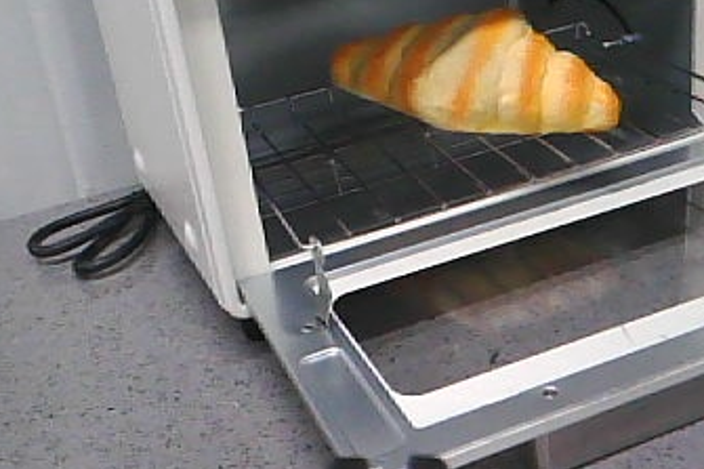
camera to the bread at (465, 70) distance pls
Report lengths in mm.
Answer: 502 mm.
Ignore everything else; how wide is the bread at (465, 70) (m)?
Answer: 0.060 m.
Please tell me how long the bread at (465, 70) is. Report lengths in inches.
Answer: 5.5 in.
